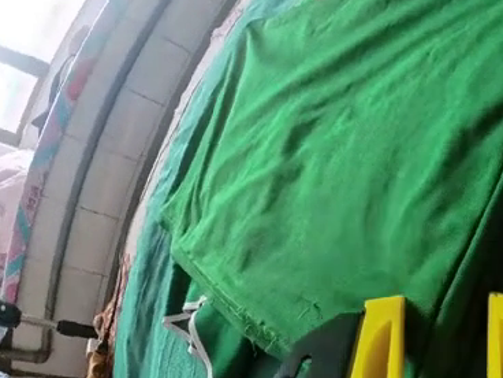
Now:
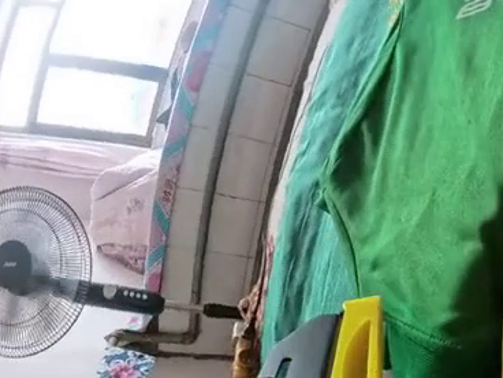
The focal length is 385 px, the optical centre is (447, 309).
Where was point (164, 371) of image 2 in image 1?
out of view
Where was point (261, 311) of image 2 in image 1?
[114, 328]
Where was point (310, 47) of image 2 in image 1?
[187, 74]
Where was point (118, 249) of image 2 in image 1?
out of view
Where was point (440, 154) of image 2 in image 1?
[261, 204]
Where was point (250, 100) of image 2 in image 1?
[123, 115]
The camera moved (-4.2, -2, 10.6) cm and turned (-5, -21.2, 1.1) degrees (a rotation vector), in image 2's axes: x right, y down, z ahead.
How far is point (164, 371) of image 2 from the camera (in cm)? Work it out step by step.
In image 1: out of view, so can't triangulate
Depth by eye: about 128.3 cm
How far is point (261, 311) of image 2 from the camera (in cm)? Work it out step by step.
In image 1: (114, 328)
Lens distortion: too large to triangulate
Depth by eye: about 75.2 cm
